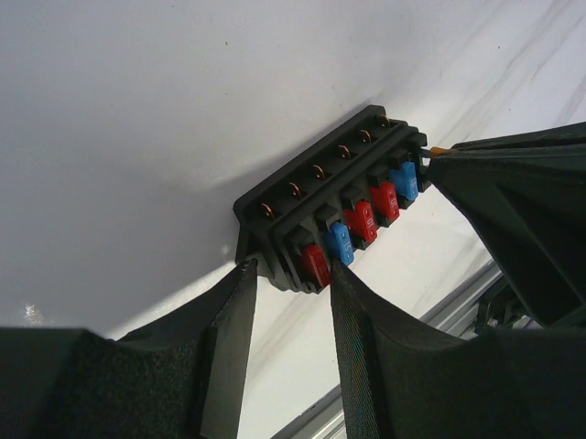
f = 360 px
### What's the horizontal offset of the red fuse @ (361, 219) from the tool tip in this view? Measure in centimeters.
3.4 centimeters to the right

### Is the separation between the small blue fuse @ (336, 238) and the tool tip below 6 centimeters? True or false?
True

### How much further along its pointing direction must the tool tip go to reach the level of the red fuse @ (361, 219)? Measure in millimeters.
12 millimeters

